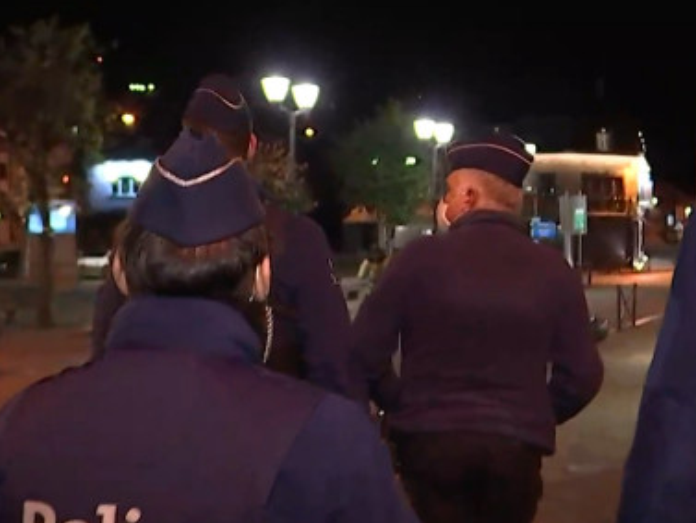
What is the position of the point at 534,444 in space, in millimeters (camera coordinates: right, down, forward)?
(611, 601, 4568)

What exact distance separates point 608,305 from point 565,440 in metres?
21.6

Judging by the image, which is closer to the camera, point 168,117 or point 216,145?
point 216,145

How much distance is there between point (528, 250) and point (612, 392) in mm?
11872

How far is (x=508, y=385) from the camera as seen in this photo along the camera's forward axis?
4495 millimetres

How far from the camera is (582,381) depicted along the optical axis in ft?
15.3

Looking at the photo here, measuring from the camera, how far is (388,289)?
4614 mm

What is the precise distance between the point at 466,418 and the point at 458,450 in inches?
4.1

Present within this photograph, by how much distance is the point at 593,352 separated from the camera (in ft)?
15.5

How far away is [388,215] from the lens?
201ft

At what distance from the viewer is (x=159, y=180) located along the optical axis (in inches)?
87.7

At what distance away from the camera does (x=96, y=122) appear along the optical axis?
3266cm

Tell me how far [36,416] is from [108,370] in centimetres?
12

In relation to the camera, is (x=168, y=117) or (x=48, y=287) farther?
(x=168, y=117)

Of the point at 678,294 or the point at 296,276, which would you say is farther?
the point at 296,276

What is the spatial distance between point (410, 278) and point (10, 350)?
64.5ft

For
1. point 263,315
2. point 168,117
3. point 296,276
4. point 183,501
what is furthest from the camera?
point 168,117

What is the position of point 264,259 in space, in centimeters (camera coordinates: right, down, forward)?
(-13, 0, 222)

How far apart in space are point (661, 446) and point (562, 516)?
7.00 meters

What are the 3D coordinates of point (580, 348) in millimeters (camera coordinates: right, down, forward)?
(781, 292, 4667)

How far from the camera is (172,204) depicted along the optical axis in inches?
84.6

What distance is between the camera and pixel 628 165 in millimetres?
66039

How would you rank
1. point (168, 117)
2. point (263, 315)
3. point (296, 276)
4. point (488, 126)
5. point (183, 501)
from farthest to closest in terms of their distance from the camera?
1. point (168, 117)
2. point (488, 126)
3. point (296, 276)
4. point (263, 315)
5. point (183, 501)
